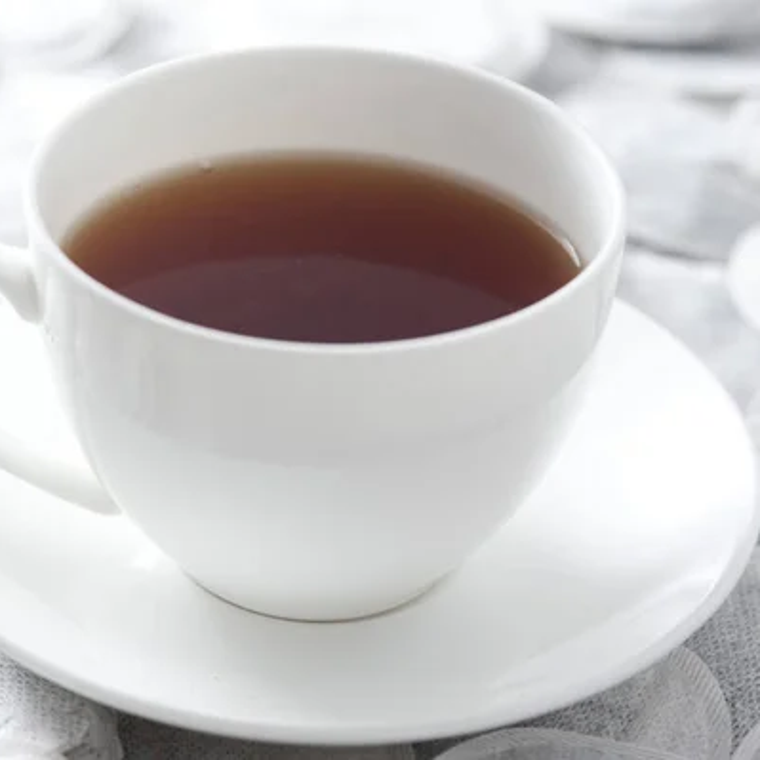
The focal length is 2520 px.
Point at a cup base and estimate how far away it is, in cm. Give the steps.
Pixel: (322, 608)
Opposite edges: (185, 574), (440, 581)
Span in the image = sqrt((440 - 185)**2 + (581 - 574)**2) = 255 px
True span ~ 4.0 cm
Depth = focal length * true span / span in the image = 2520 * 4.0 / 255 = 39.5 cm
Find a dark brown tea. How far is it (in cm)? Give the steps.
Pixel: (322, 250)
Opposite edges: (67, 242), (578, 265)
Span in the image = sqrt((578 - 67)**2 + (265 - 242)**2) = 512 px
True span ~ 8.6 cm
Depth = focal length * true span / span in the image = 2520 * 8.6 / 512 = 42.3 cm
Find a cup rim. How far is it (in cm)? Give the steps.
Pixel: (372, 347)
Opposite edges: (23, 199), (623, 210)
Span in the image = sqrt((623 - 23)**2 + (210 - 199)**2) = 600 px
True span ~ 8.9 cm
Depth = focal length * true span / span in the image = 2520 * 8.9 / 600 = 37.4 cm
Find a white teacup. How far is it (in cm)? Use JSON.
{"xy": [261, 408], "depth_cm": 35.9}
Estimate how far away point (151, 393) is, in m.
0.37
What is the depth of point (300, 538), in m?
0.37
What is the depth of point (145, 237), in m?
0.42
